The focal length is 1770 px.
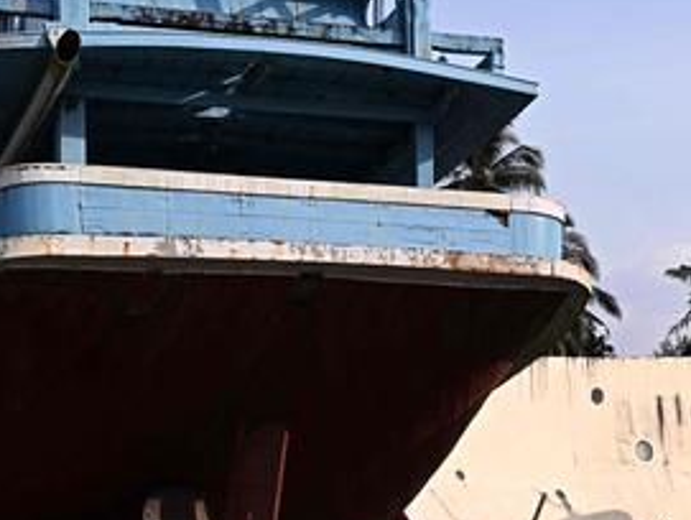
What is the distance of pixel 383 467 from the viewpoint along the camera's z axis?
15271 mm

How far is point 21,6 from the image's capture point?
586 inches

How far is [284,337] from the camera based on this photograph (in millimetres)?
13392

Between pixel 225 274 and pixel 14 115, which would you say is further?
pixel 14 115

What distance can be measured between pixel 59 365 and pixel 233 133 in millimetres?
3156

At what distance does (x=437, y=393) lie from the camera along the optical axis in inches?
574

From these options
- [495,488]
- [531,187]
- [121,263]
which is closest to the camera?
[121,263]

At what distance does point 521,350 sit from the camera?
1473 cm

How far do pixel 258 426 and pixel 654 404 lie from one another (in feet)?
78.9

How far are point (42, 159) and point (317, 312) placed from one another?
3714mm

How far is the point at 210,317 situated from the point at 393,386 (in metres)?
1.91

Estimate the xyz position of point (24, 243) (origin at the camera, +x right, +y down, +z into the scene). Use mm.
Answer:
(-2203, -113, 12441)

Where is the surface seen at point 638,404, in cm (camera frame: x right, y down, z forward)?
(615, 303, 3679)

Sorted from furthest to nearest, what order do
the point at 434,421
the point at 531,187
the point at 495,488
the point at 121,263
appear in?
the point at 531,187 > the point at 495,488 > the point at 434,421 > the point at 121,263

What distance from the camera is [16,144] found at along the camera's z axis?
50.0 feet

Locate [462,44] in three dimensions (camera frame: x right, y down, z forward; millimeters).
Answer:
(1051, -1932, 15857)

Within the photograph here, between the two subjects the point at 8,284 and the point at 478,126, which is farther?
the point at 478,126

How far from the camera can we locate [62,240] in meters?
12.4

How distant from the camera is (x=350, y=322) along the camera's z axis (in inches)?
529

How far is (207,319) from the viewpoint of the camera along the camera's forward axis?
13073 mm

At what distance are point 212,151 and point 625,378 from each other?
73.3 ft

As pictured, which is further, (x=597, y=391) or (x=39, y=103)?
(x=597, y=391)

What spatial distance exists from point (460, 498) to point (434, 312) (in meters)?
20.7
